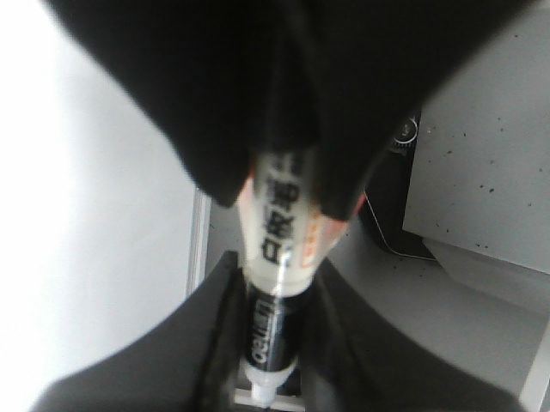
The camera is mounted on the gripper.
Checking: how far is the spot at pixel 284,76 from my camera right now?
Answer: 5 cm.
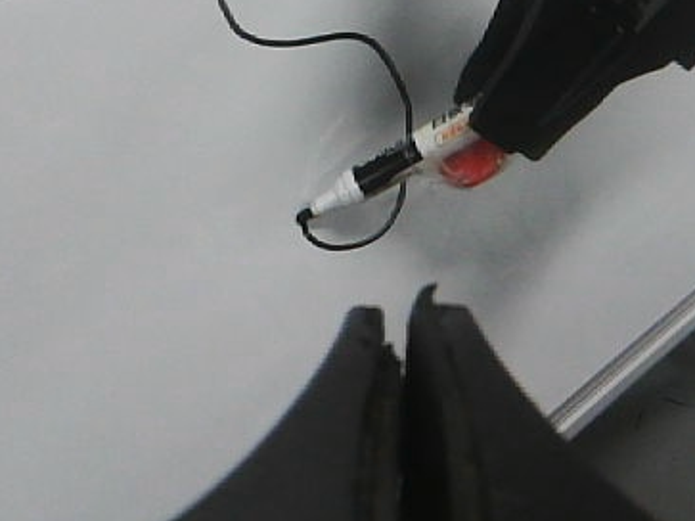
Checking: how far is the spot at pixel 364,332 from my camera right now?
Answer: 11 cm.
